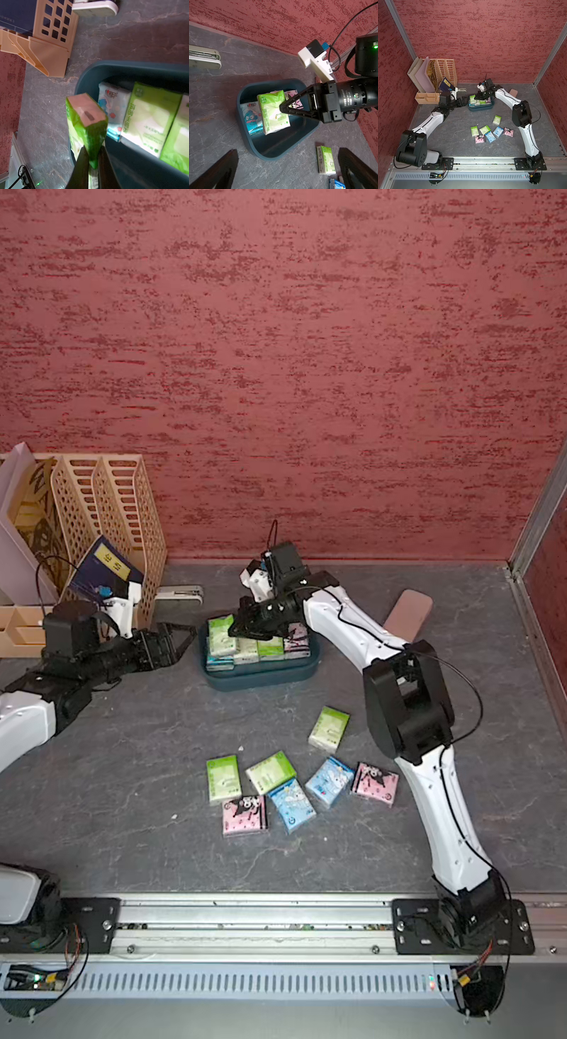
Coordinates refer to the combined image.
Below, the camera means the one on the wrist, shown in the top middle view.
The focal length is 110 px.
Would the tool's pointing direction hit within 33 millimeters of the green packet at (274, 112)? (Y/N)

N

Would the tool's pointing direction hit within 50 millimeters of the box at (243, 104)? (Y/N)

N

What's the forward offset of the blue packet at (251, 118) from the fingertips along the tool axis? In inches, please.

5.2 inches along the approach axis.

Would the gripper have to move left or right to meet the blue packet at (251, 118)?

Left for the blue packet at (251, 118).

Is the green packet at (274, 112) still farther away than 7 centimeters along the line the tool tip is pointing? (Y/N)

Y

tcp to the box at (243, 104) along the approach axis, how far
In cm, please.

14.8 centimeters in the pointing direction.

